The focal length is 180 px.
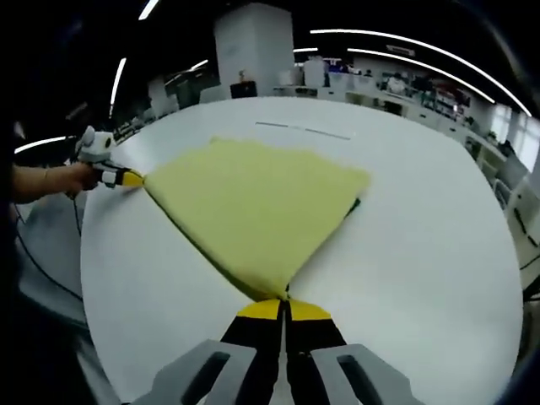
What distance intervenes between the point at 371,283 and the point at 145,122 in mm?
5861

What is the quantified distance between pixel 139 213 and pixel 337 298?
0.28 m

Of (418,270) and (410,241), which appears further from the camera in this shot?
(410,241)

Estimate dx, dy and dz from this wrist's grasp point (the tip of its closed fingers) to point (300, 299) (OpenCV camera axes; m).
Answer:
(0.004, 0.006, -0.004)

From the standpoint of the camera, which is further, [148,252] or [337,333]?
[148,252]

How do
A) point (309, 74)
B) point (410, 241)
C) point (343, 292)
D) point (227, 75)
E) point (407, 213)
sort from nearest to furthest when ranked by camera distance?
point (343, 292), point (410, 241), point (407, 213), point (309, 74), point (227, 75)

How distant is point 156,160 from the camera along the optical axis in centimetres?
37.2

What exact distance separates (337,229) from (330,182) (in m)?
0.06

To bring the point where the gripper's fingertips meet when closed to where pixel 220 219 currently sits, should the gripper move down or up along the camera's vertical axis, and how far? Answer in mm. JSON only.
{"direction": "up", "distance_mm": 52}

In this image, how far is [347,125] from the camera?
0.44 meters

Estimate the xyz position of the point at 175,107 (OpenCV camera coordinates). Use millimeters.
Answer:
(-3141, -3308, 3990)

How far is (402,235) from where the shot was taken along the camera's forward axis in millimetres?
156

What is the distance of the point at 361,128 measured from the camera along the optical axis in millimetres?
420

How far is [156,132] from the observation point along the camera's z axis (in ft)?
2.40

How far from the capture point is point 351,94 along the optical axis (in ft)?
5.79

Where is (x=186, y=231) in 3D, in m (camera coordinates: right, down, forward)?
(-0.101, 0.016, 0.176)

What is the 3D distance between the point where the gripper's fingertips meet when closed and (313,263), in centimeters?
2.9

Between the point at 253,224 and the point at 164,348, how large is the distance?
141 millimetres

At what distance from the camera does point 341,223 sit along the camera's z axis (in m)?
0.17

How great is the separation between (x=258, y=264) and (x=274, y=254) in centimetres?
1.5

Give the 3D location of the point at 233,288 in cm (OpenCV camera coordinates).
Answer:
(-3.7, 5.7, 13.2)

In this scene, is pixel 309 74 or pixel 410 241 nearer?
pixel 410 241

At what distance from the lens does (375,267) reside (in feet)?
0.45

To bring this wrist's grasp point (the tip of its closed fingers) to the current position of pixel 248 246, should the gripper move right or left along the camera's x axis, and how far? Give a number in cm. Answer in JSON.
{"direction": "left", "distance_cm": 3.8}

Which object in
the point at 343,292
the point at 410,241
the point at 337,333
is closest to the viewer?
the point at 337,333

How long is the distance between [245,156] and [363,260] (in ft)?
0.77

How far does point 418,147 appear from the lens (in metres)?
0.34
